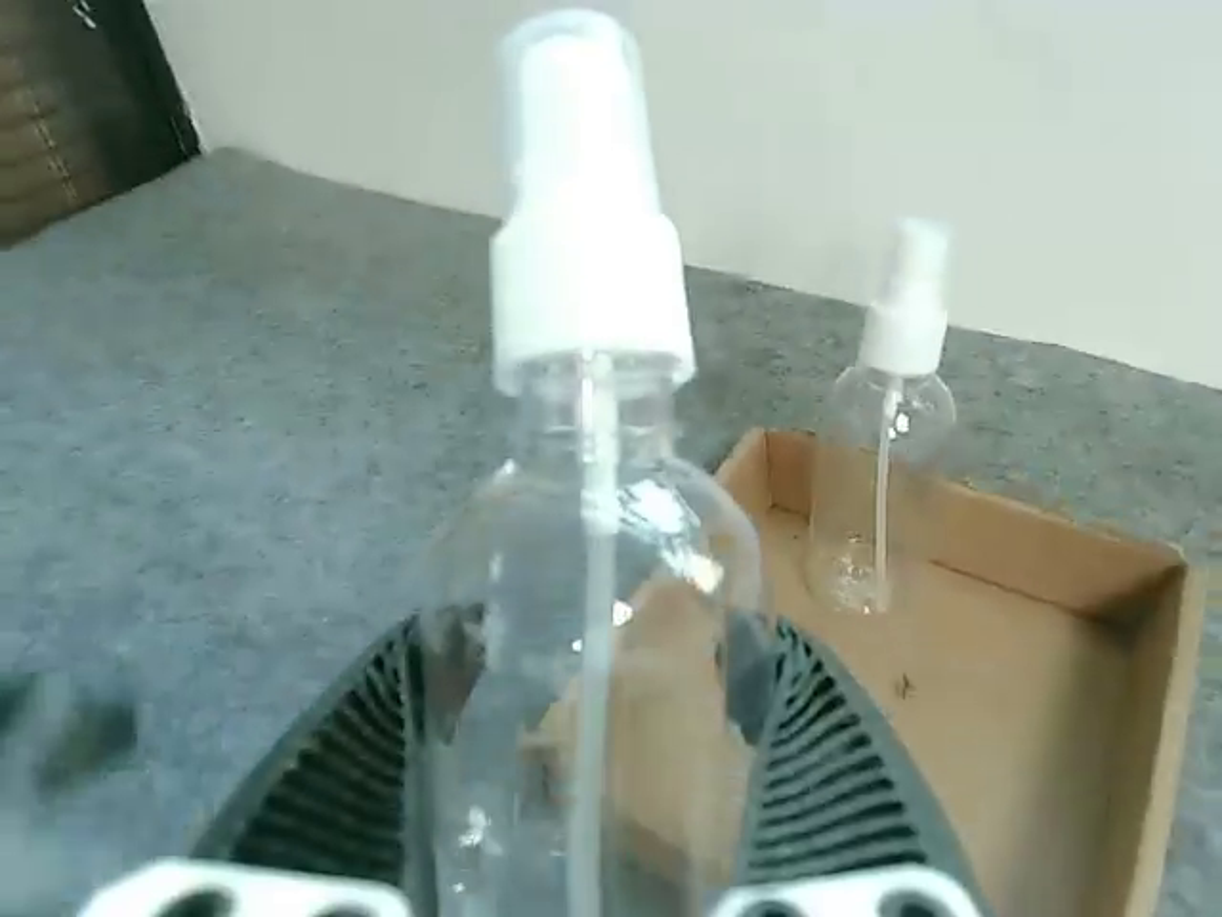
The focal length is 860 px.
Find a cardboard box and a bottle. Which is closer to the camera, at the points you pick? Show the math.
Cardboard box: at (1028, 673), depth: about 29.0 cm
Bottle: at (884, 434), depth: about 26.2 cm
Depths: 26.2 < 29.0
Answer: bottle
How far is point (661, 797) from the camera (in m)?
0.098
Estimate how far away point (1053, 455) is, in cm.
36.4
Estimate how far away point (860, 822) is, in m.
0.086
